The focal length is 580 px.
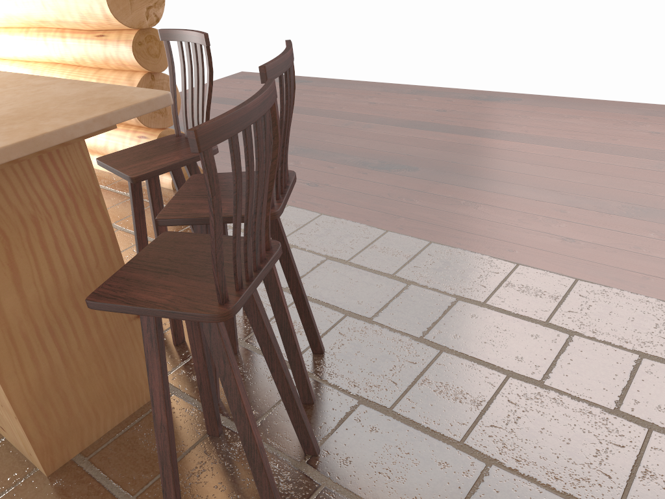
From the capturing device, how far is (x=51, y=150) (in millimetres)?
1700

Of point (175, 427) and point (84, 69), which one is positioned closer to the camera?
point (175, 427)

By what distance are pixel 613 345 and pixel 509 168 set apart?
199cm

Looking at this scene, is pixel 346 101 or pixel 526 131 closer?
pixel 526 131

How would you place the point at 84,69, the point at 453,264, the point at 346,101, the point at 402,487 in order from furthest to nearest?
the point at 346,101
the point at 84,69
the point at 453,264
the point at 402,487

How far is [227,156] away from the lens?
16.4ft

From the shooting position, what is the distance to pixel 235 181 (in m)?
1.29

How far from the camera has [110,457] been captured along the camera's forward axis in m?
2.16

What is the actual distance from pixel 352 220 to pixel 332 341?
1216mm

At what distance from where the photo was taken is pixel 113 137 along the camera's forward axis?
453 cm

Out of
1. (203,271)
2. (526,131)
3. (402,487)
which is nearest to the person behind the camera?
(203,271)

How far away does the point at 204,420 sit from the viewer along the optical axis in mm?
2154

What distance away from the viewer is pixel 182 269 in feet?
5.25

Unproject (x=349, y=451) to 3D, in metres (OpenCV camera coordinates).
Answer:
(0.06, 0.72, 2.06)

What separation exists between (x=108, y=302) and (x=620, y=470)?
168cm

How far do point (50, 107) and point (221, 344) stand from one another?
883mm

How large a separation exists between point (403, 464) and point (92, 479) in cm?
112

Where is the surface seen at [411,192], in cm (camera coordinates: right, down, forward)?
(54, -39, 395)

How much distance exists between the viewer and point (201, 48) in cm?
241

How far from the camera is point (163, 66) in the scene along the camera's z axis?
4.06 m

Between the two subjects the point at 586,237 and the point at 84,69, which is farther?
the point at 84,69

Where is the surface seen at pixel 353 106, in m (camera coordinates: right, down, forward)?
(0.22, -1.47, 5.94)

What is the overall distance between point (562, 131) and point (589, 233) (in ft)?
5.75
